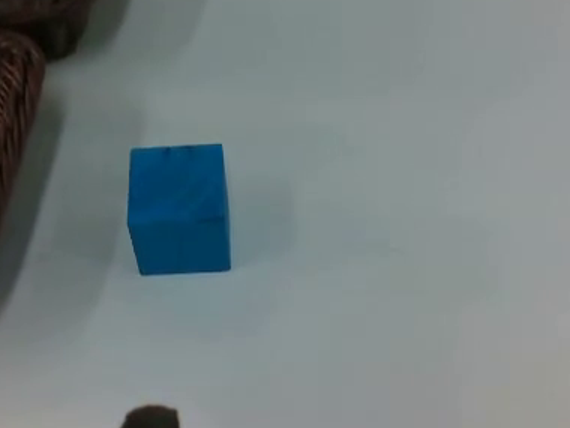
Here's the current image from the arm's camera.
Camera-to-spot at (456,325) range, in inches? Tell me briefly.
About 18.2 inches.
Tell me whether the spot at (518,81) is closer to the camera than the spot at (219,183).
No
Which of the two, the spot at (356,416) or the spot at (372,176), is further from the camera? Answer in a sentence.
The spot at (372,176) is deeper.
depth from camera for the spot at (323,355)
In inches, please. Answer in a sentence.
The camera is 17.8 inches from the spot at (323,355).
